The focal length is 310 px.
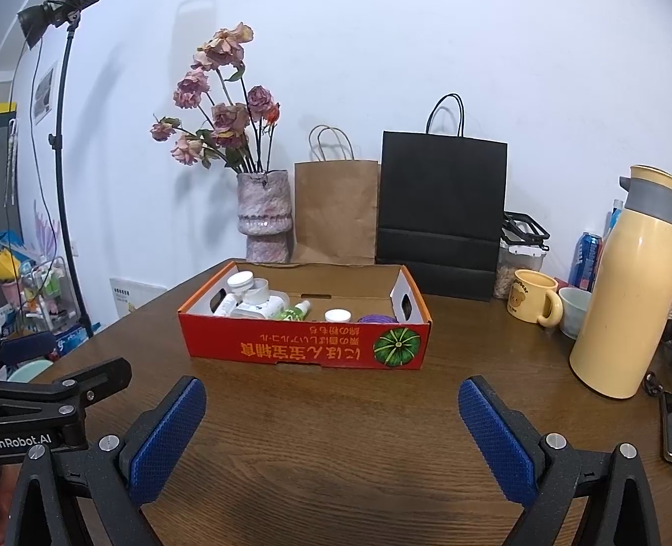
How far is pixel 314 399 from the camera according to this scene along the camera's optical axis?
0.322 m

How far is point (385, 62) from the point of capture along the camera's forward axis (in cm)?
57.6

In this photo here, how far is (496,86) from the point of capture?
52.3 cm

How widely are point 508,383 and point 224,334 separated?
0.376 metres

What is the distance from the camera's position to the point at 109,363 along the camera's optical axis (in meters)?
0.123

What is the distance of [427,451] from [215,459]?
20.4 cm

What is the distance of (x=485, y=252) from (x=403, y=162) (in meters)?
0.240

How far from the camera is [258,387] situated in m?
0.335

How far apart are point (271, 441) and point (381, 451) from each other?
0.354 feet

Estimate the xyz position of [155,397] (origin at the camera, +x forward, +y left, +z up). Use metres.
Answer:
(0.299, 0.219, -0.148)

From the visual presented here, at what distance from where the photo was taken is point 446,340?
43.9 centimetres

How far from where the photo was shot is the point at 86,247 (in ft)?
3.633

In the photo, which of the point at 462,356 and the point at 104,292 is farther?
the point at 104,292

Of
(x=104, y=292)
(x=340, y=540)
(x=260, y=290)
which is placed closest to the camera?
(x=340, y=540)

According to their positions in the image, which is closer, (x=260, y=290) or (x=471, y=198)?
(x=260, y=290)

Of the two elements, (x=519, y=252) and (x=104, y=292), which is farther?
(x=104, y=292)

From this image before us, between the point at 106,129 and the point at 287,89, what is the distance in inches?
32.70

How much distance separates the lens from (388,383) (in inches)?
13.72

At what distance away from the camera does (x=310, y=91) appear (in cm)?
64.8

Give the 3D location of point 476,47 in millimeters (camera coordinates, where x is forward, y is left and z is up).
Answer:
(502, -321, 524)

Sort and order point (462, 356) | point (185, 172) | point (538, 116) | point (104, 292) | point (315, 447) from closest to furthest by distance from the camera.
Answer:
point (315, 447) < point (462, 356) < point (538, 116) < point (185, 172) < point (104, 292)

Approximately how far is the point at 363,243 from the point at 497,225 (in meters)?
0.289

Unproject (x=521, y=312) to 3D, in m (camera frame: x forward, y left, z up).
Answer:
(0.490, -0.346, -0.071)
